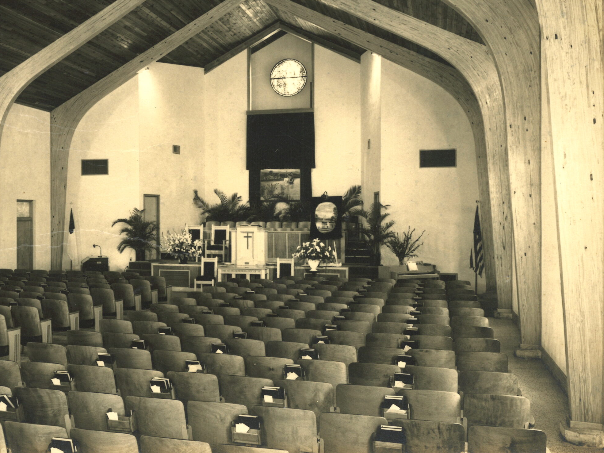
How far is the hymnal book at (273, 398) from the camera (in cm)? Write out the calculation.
Endpoints: (261, 396), (286, 396)
Actual span: about 19.2 cm
Span in pixels = 286 - 261 = 25 px
Focal length: about 650 px
Depth = focal length * actual span / span in pixels = 650 * 19.2 / 25 = 499.2 cm
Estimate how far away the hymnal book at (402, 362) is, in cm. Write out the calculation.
Endpoints: (392, 362), (416, 362)
Actual span: about 21.8 cm
Span in pixels = 416 - 392 = 24 px
Depth = focal length * actual span / span in pixels = 650 * 21.8 / 24 = 590.4 cm
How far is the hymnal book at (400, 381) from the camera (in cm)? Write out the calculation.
Endpoints: (390, 380), (413, 380)
Actual span: about 19.4 cm
Span in pixels = 413 - 390 = 23 px
Depth = focal length * actual span / span in pixels = 650 * 19.4 / 23 = 548.3 cm
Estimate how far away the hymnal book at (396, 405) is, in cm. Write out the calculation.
Endpoints: (381, 407), (408, 407)
Actual span: about 19.8 cm
Span in pixels = 408 - 381 = 27 px
Depth = focal length * actual span / span in pixels = 650 * 19.8 / 27 = 476.7 cm
